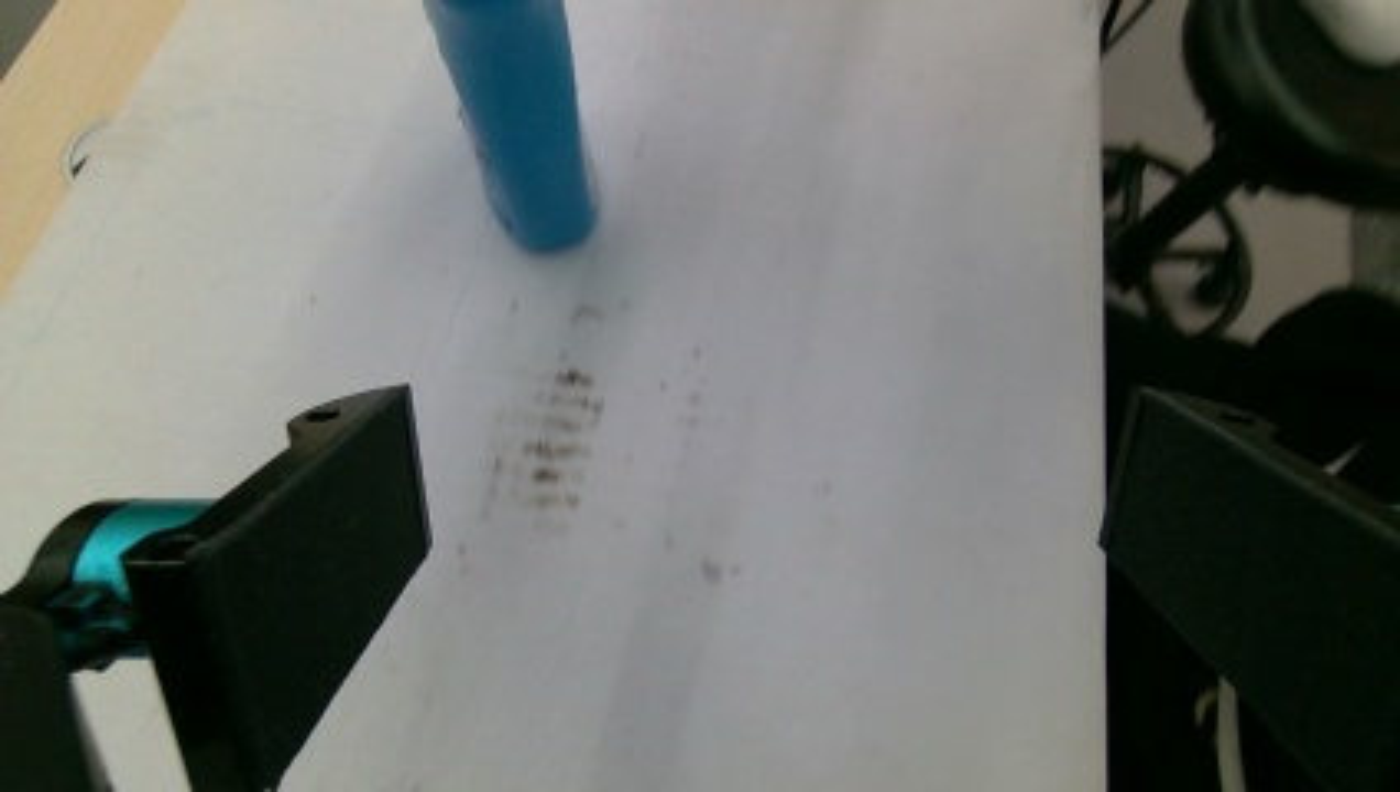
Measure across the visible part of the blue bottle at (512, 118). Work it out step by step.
True size ≈ 4.2 cm
Endpoints: (470, 132), (577, 97)
Size in pixels = sqrt((577 - 470)^2 + (132 - 97)^2) = 113 px
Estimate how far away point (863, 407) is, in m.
0.327
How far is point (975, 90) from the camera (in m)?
0.402
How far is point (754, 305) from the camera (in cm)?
34.4
